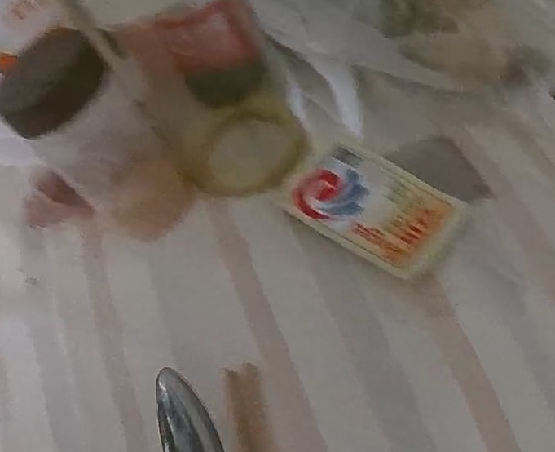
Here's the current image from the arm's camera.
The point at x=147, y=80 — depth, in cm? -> approximately 24.7 cm
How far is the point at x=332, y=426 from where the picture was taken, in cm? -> approximately 20.8 cm
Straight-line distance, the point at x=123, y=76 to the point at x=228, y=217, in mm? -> approximately 99 mm
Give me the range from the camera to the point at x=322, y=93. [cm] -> approximately 28.5 cm
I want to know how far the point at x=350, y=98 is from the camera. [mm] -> approximately 281 mm
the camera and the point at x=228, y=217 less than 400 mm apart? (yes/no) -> yes
